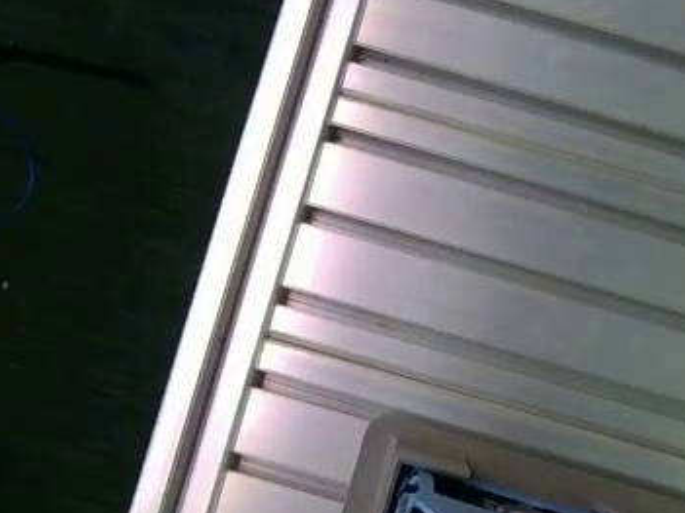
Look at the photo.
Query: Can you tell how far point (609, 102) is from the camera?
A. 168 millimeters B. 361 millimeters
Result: B
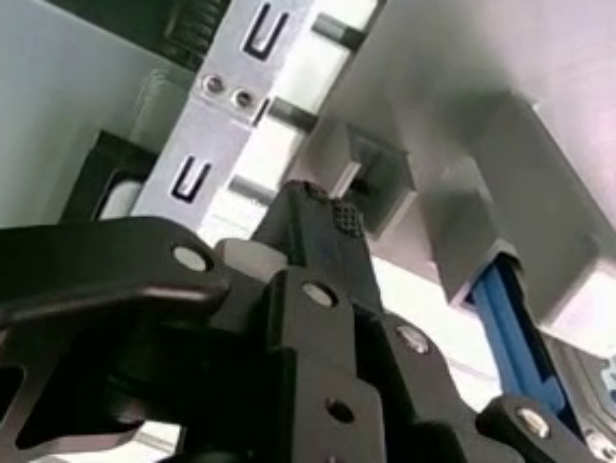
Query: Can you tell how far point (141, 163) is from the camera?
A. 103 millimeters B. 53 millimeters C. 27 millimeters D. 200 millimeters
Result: D
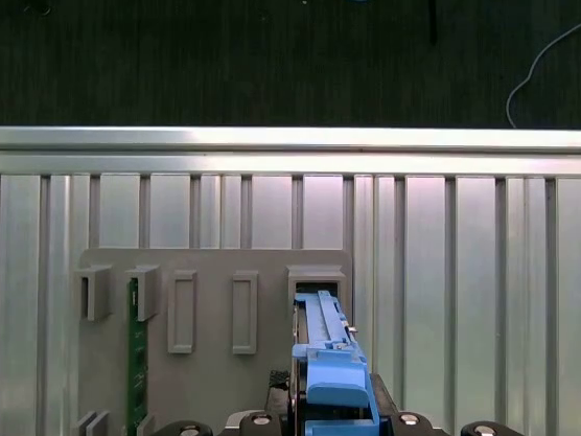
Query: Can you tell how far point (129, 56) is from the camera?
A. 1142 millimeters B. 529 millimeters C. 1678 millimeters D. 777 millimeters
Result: A
